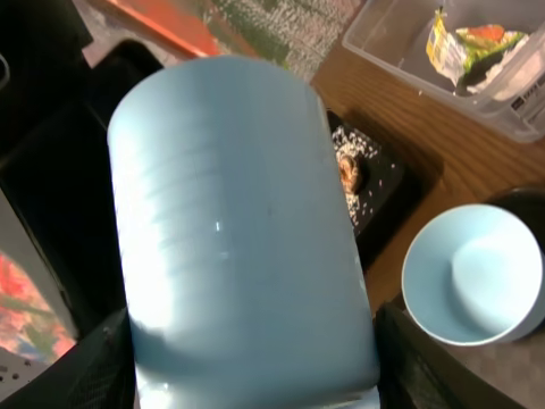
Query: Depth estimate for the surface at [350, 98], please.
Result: 66.3 cm or so.
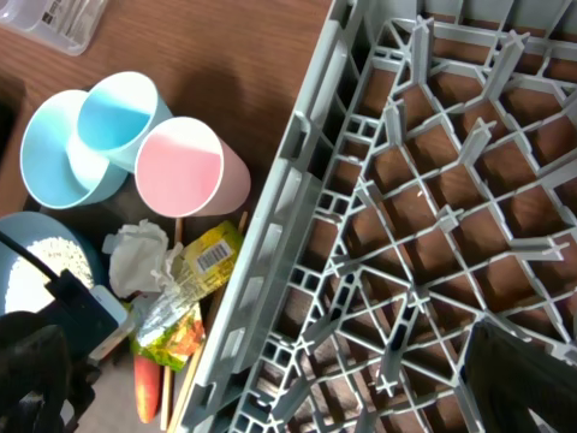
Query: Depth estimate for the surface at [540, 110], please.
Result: 29.5 cm or so.
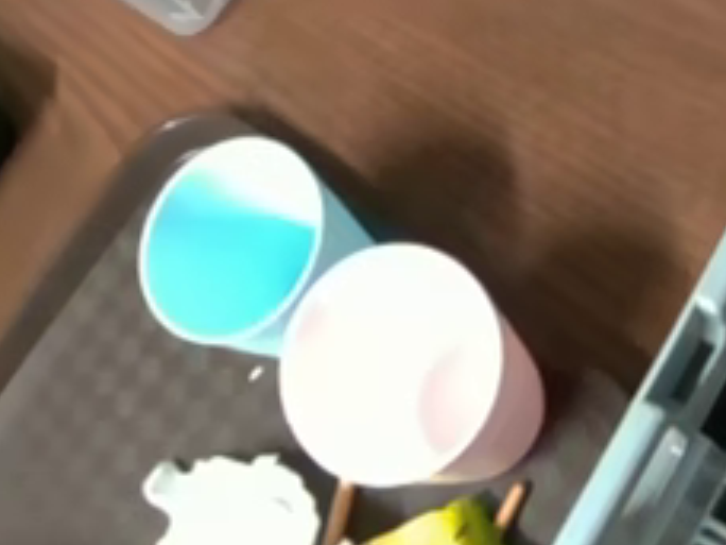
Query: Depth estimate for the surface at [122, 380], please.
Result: 48.3 cm or so.
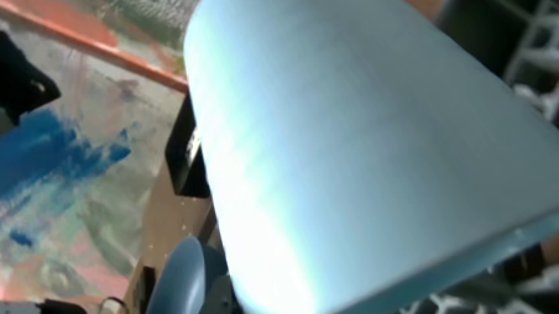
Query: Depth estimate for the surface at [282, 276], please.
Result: 7.6 cm or so.
